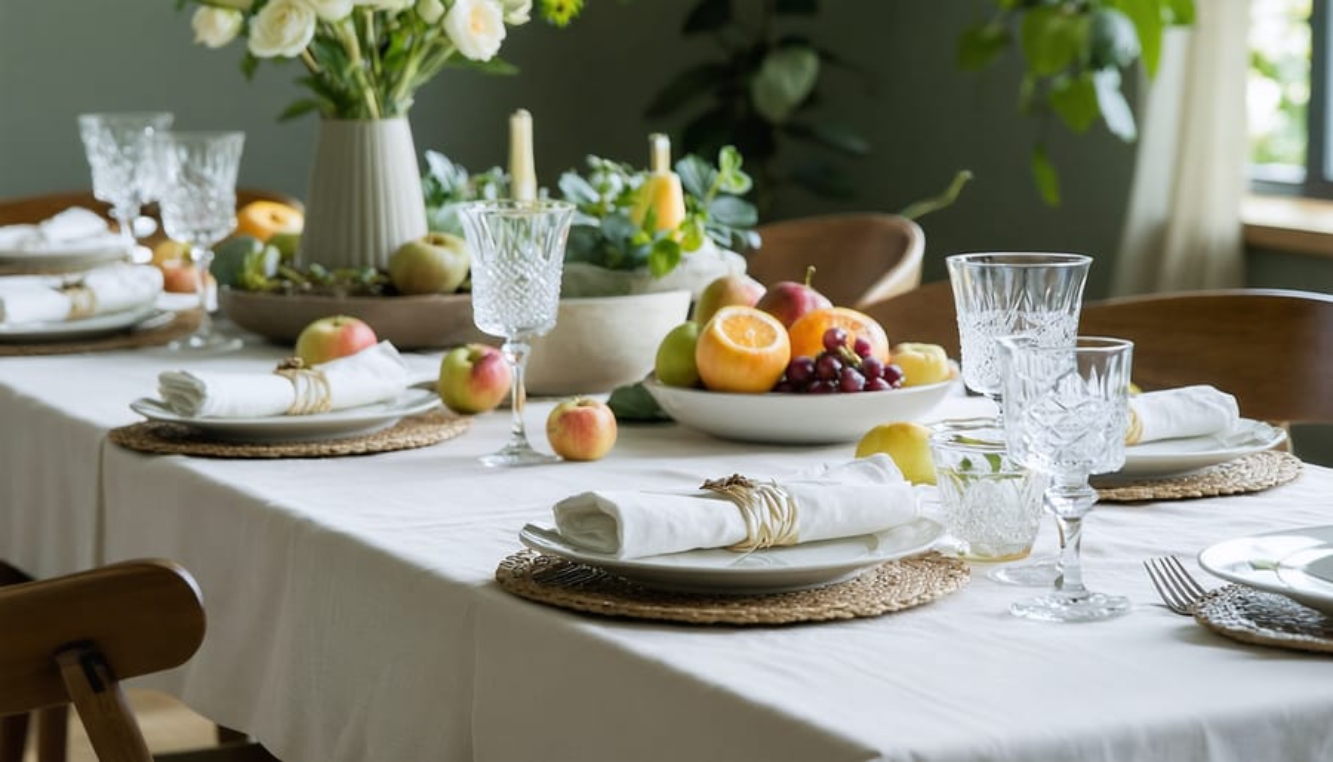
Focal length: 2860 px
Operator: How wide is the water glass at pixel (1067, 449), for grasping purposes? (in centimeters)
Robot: 7.0 cm
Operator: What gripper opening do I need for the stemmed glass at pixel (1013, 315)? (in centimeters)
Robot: 8.5 cm
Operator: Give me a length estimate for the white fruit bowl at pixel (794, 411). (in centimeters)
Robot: 24.2 cm
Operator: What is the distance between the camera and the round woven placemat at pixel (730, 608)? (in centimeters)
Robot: 180.0 cm
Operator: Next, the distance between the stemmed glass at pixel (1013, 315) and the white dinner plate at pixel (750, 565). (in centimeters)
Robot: 38.4 cm
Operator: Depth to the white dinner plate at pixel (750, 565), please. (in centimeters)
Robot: 182.4 cm
